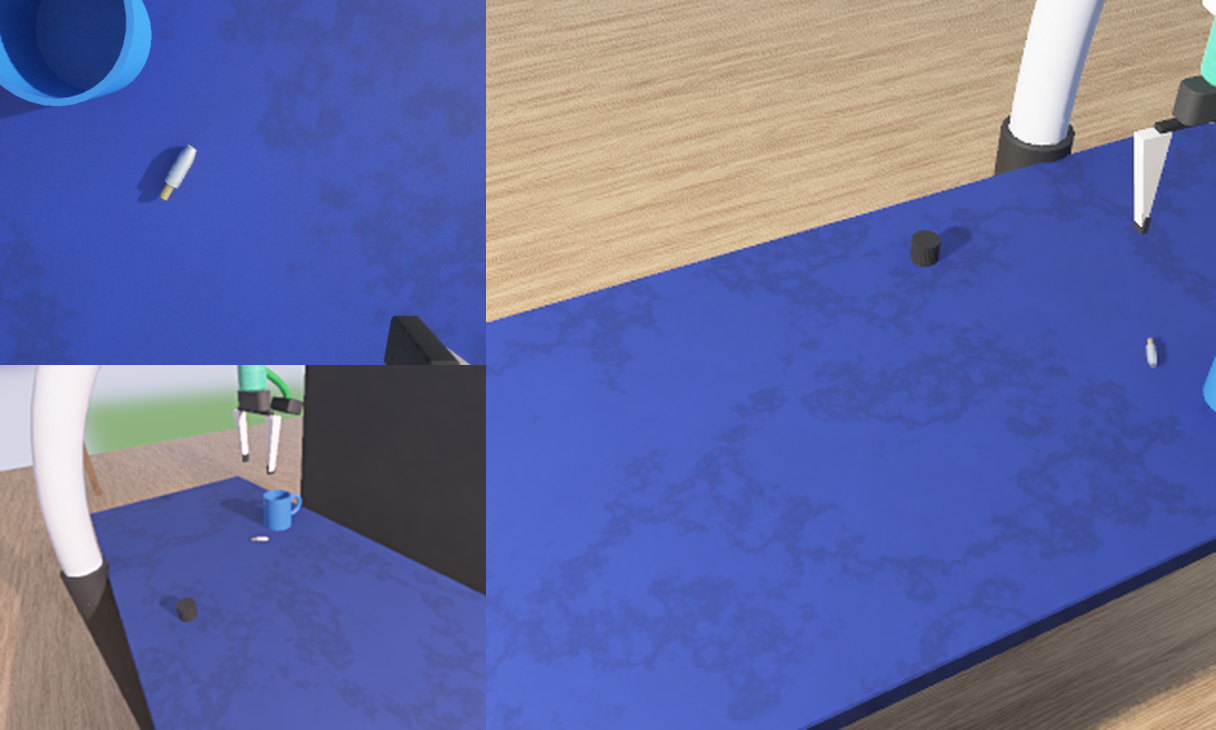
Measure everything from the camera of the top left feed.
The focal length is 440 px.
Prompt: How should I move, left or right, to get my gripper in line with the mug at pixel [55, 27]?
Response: left

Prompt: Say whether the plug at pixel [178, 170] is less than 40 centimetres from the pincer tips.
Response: yes

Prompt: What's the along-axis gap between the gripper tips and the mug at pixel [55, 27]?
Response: approximately 17.1 centimetres

